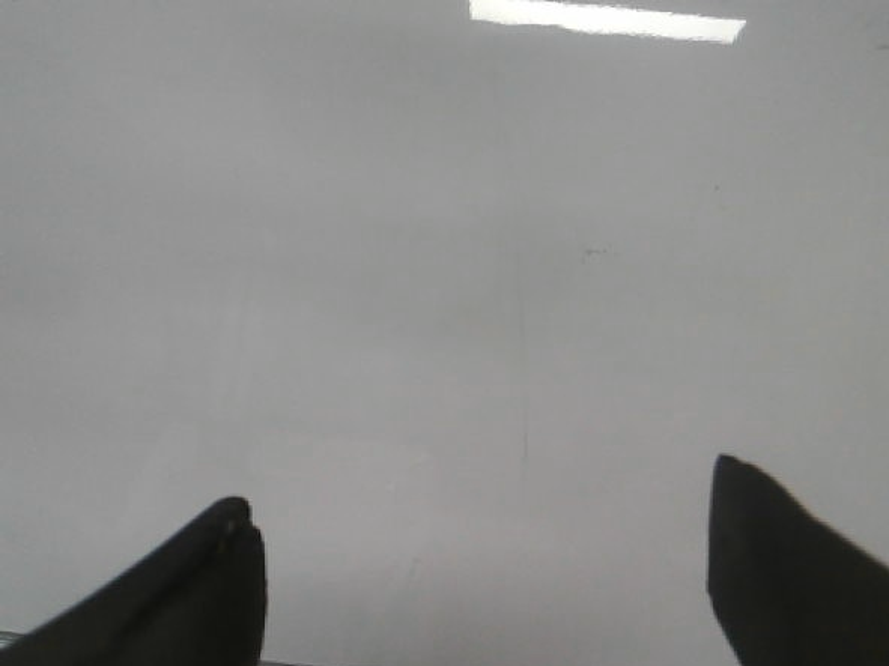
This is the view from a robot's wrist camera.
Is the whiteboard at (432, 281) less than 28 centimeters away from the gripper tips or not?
yes

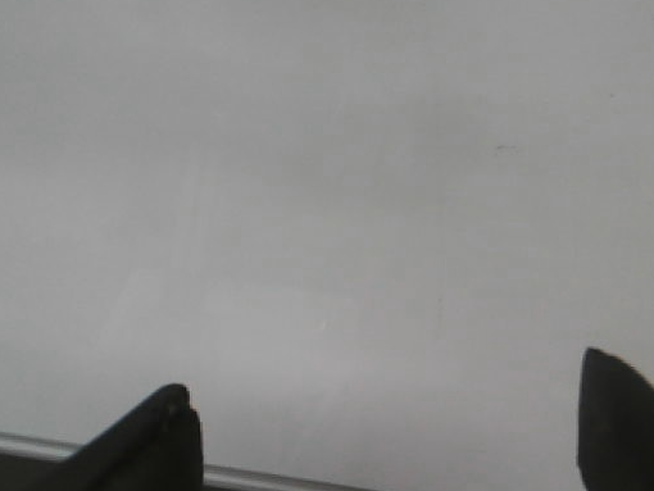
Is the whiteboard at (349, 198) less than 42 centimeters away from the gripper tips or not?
yes

